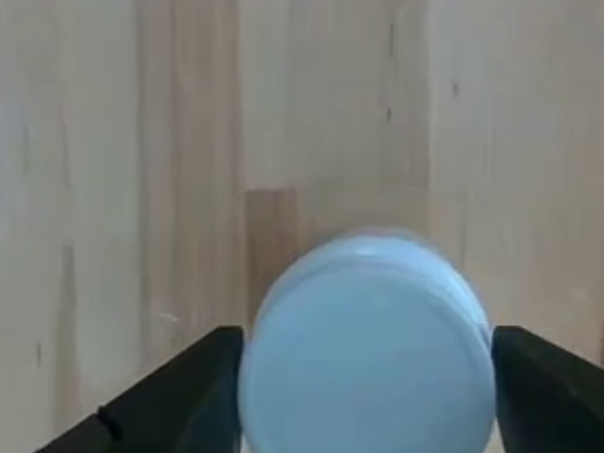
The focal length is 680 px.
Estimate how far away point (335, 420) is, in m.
0.090
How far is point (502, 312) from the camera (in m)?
0.157
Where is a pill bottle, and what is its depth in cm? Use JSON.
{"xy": [368, 399], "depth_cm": 9.0}
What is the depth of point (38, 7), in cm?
16.5
